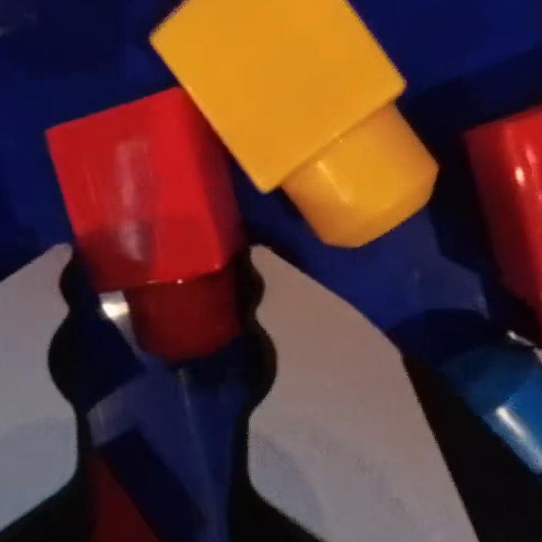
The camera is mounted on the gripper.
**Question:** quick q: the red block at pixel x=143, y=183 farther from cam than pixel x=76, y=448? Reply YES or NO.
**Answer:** YES

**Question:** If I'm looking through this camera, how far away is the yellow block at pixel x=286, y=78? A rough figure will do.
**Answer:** ~0.11 m

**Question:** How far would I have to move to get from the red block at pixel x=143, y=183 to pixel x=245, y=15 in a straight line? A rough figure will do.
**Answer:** ~0.04 m

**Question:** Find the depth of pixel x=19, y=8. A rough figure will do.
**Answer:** ~0.15 m

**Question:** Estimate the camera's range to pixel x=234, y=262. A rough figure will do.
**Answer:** ~0.13 m

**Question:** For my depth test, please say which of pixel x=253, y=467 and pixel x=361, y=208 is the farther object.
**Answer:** Pixel x=361, y=208

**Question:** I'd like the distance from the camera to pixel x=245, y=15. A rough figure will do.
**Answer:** ~0.11 m

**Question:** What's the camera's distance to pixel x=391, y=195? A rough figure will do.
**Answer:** ~0.12 m

